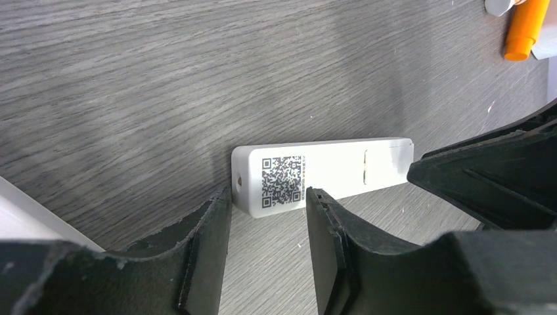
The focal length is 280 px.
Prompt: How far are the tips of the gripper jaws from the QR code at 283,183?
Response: Approximately 0.8 centimetres.

